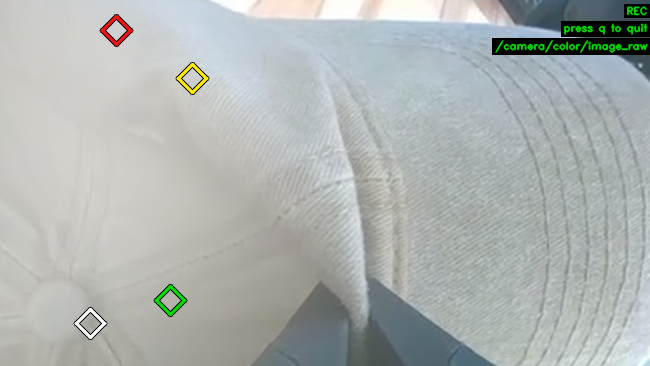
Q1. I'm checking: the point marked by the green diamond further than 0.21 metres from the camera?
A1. Nope

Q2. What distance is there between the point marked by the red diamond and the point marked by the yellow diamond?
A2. Roughly 0.025 metres in a straight line.

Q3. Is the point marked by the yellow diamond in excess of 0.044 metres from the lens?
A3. Yep

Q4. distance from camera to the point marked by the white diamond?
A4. The camera is 0.132 metres from the point marked by the white diamond.

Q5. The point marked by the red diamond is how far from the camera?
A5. About 0.119 metres from the camera.

